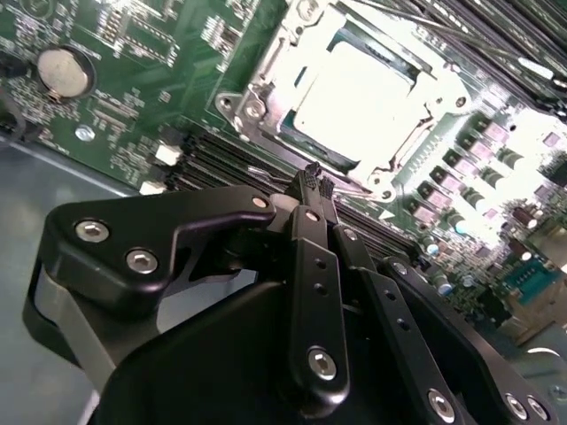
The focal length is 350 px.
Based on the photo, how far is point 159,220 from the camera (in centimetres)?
8.6

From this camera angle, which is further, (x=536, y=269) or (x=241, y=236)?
(x=536, y=269)

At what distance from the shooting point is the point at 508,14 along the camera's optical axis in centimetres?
14.4

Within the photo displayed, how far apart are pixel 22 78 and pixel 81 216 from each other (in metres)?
0.122

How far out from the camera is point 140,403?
5.3cm

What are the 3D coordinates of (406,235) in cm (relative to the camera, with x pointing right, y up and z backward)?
(7.0, -1.4, -19.9)

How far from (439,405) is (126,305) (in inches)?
2.49

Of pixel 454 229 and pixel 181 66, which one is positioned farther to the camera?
pixel 454 229

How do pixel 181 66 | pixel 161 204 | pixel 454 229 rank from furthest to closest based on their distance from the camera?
1. pixel 454 229
2. pixel 181 66
3. pixel 161 204

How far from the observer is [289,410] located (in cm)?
6.2

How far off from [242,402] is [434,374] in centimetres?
4.1

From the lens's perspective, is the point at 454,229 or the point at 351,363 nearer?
the point at 351,363

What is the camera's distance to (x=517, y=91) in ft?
0.513

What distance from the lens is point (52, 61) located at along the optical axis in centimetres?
14.6

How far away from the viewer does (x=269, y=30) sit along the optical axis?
14.7cm

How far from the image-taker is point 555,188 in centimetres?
18.6

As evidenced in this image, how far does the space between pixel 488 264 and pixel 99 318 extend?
0.706ft

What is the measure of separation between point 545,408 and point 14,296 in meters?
0.277

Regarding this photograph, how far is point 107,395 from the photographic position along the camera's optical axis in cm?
5.3

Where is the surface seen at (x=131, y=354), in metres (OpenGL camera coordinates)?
(-0.026, -0.025, -0.061)

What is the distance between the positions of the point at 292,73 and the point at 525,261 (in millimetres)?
178

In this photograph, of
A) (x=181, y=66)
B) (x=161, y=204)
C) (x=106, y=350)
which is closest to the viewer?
(x=106, y=350)

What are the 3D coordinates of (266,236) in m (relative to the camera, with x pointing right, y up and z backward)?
(-0.005, -0.009, -0.113)
